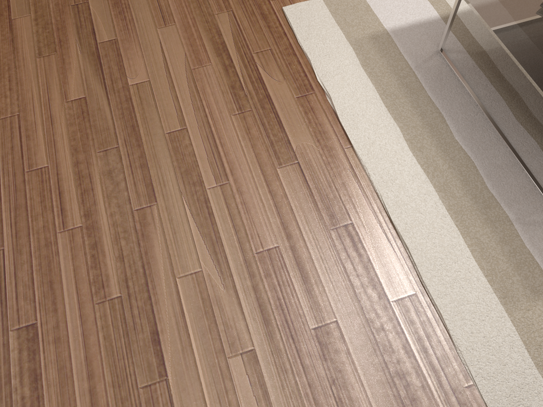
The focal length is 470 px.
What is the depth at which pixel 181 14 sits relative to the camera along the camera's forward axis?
2093 millimetres

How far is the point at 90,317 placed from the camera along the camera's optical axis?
1.44 m

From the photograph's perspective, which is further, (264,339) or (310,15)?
(310,15)

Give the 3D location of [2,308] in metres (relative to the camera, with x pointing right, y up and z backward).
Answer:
(-0.83, -0.32, -1.46)

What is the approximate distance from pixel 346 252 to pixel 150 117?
90cm

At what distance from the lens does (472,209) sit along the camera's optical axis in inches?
61.6

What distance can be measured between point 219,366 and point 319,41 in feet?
4.39

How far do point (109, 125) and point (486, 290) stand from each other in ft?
4.69

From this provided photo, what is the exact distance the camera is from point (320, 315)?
1.42 meters

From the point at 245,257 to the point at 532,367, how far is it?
88 centimetres

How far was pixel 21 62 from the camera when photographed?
198cm

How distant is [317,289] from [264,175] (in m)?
0.45

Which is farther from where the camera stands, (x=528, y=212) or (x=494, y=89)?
(x=494, y=89)

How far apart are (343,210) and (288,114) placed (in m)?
0.45

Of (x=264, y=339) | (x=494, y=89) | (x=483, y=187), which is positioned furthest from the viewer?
(x=494, y=89)

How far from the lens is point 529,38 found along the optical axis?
158 cm

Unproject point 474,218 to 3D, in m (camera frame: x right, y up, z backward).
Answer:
(0.66, -0.05, -1.55)

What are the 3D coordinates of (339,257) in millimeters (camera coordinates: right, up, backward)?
(217, -171, -1508)

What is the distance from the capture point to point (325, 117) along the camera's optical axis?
1785 mm

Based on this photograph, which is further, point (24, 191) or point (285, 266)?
point (24, 191)

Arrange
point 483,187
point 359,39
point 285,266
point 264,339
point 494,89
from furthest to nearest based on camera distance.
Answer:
point 359,39
point 494,89
point 483,187
point 285,266
point 264,339

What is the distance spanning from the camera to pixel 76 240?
1566 mm

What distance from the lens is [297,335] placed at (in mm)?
1392
